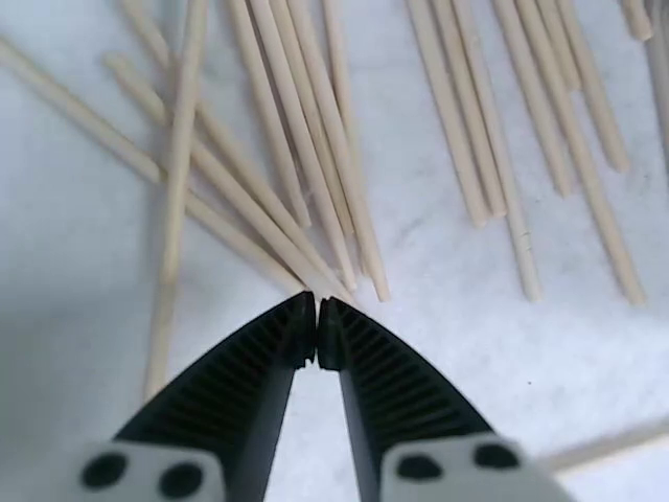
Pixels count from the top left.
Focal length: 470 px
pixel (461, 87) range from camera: 172 millimeters
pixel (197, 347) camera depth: 155 millimeters
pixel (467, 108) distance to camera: 172 millimeters
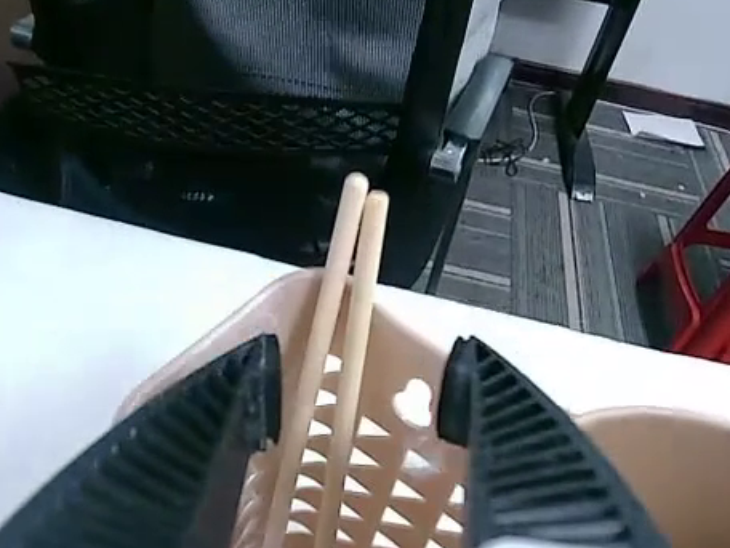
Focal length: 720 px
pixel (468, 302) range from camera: 1447 millimeters
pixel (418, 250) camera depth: 841 millimeters
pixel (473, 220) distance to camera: 1638 millimeters
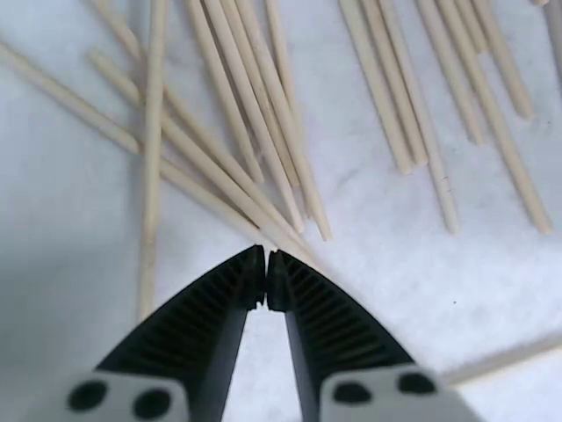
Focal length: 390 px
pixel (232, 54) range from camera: 159 millimeters
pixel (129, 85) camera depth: 154 millimeters
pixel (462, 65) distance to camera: 178 millimeters
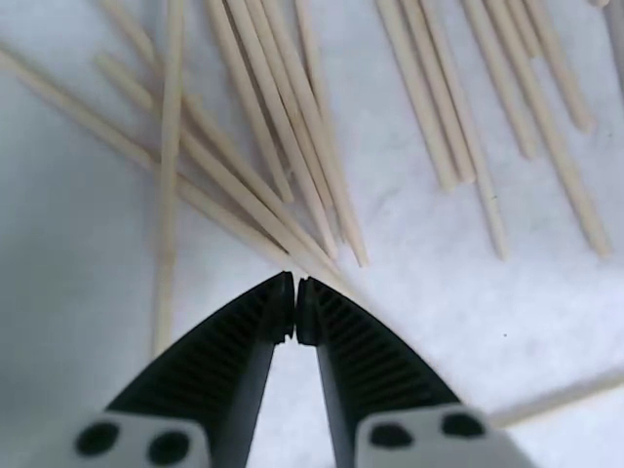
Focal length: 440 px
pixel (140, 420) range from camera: 74 millimeters
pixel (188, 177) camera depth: 159 millimeters
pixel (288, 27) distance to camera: 163 millimeters
